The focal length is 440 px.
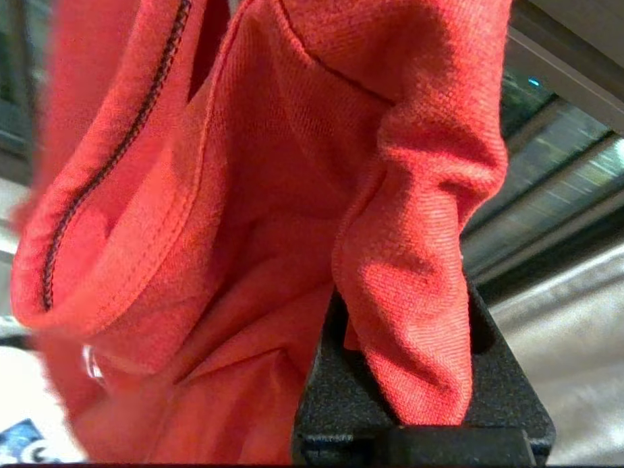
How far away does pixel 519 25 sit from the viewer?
1.658 ft

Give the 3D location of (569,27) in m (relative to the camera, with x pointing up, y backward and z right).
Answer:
(0.257, -0.511, 0.320)

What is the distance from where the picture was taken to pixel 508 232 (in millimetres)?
935

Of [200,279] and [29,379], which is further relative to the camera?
[29,379]

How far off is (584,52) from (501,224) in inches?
17.43

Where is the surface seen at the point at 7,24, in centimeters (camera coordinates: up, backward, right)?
(32.0, -71.8, -46.2)

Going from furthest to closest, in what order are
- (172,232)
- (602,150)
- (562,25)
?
1. (602,150)
2. (562,25)
3. (172,232)

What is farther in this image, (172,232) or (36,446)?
(36,446)

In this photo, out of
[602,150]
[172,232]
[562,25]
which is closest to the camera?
[172,232]

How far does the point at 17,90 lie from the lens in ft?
2.775

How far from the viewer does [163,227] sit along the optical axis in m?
0.114

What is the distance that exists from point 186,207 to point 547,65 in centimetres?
58.0

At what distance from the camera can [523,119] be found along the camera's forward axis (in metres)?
0.659

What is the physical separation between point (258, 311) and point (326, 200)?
0.045 meters

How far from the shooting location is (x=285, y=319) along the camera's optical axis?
12.9 centimetres

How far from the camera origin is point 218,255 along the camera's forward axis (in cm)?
12.6

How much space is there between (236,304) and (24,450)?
819 millimetres

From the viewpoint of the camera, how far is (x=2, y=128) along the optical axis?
958mm

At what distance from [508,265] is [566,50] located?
604 millimetres

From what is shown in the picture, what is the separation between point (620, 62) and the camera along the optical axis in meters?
0.541

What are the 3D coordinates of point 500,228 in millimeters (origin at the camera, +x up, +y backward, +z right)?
(13, -926, 414)

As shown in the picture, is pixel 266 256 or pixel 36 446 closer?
pixel 266 256

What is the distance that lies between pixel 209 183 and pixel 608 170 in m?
0.811
